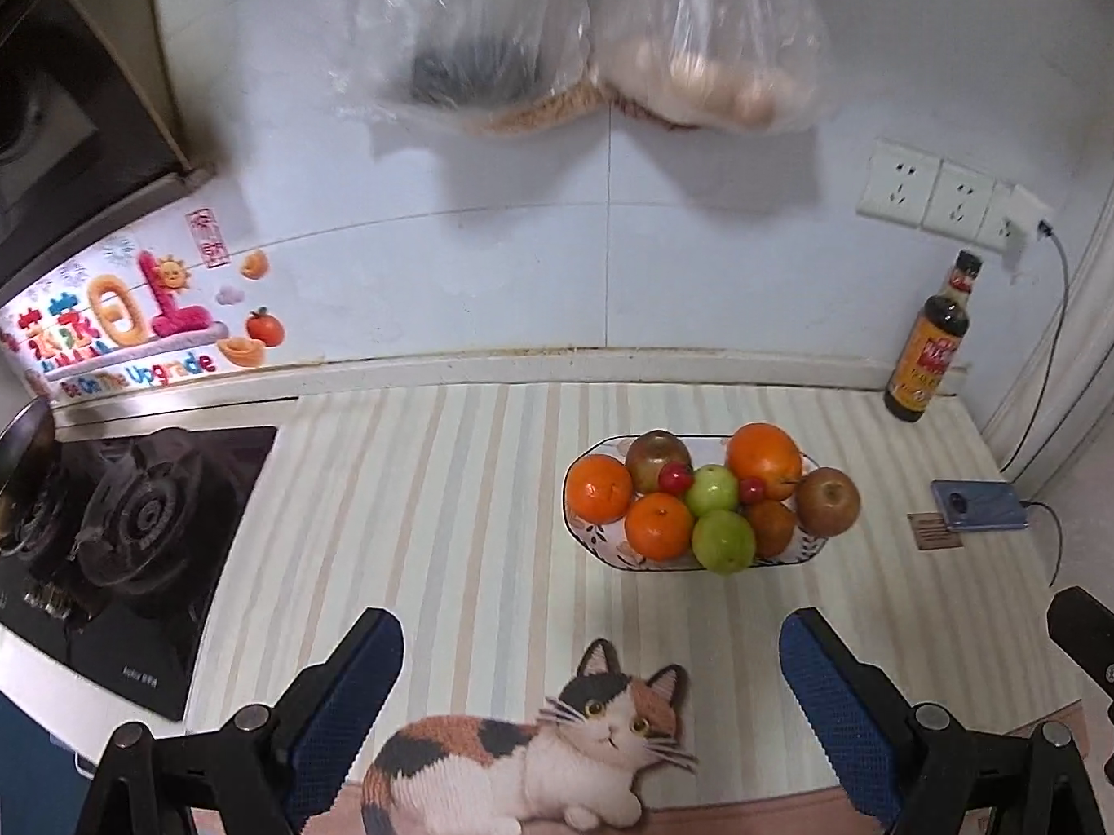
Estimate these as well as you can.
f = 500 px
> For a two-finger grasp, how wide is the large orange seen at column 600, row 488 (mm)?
62 millimetres
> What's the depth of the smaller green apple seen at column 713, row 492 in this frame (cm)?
43.8 centimetres
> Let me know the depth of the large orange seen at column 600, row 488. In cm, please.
44.4 centimetres
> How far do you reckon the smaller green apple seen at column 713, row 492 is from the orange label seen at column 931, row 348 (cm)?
34.9 centimetres
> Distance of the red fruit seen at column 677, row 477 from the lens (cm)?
44.0 centimetres
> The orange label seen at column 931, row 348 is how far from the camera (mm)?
489 millimetres
